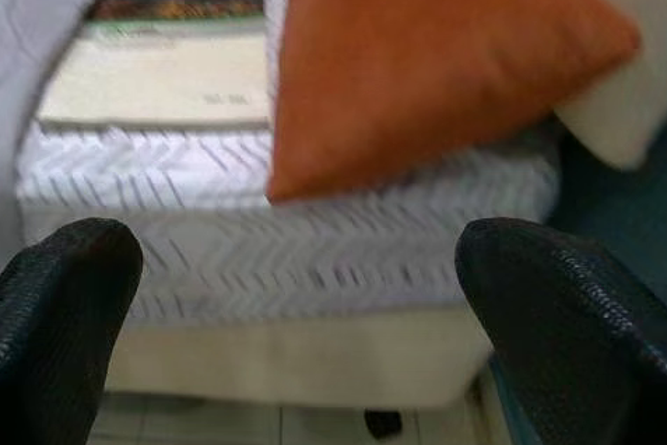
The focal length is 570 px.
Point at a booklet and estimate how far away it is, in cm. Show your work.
Pixel: (171, 52)
Opposite edges: (69, 47), (266, 47)
Span in the image = 266 - 69 = 197 px
True span ≈ 21.1 cm
Distance from the camera = focal length × true span / span in the image = 570 × 21.1 / 197 = 61.1 cm
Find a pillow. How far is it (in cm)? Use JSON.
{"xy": [438, 27], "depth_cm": 36.3}
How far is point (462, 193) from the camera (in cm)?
47.9
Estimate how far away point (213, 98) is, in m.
0.53
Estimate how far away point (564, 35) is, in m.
0.34
